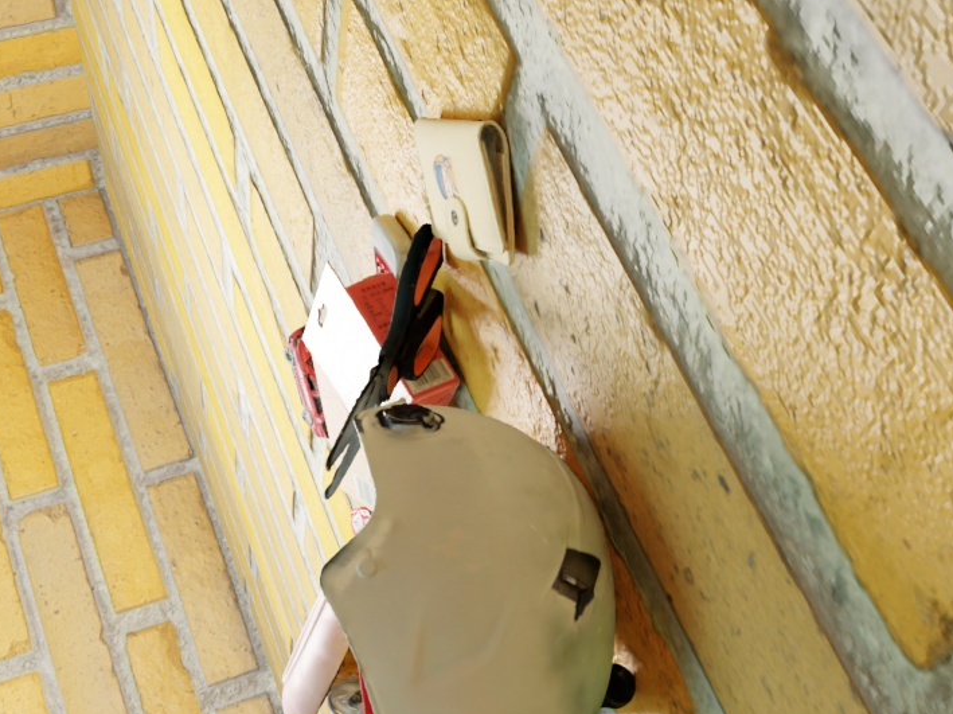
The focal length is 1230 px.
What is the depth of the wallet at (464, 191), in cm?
73.7
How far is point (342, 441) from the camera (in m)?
1.144
